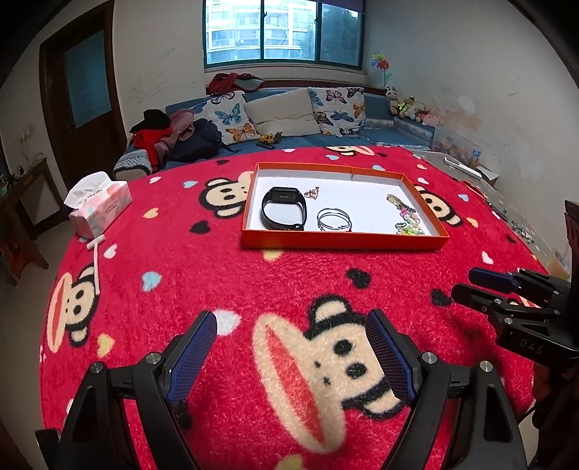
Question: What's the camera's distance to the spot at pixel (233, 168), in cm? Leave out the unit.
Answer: 44.3

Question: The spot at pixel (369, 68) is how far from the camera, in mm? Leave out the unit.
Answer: 2070

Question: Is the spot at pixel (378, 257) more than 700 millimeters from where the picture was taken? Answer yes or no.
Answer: no

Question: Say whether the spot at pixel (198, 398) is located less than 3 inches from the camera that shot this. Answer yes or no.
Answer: no

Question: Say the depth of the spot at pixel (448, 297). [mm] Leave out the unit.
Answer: 228

